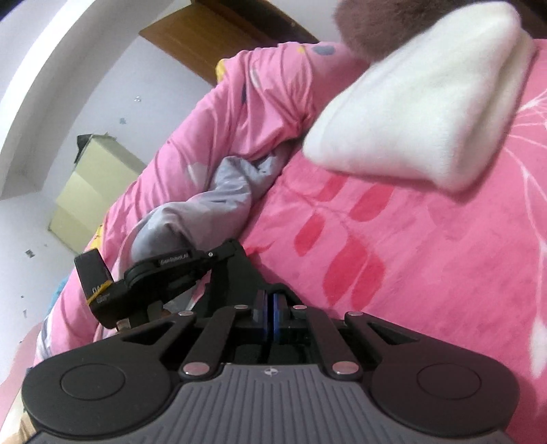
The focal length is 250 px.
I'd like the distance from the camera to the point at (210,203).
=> 39.2 cm
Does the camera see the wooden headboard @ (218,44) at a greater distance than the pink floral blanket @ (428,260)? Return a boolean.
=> True
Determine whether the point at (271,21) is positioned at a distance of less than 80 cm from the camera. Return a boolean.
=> False
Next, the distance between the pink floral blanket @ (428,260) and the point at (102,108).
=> 285.5 cm
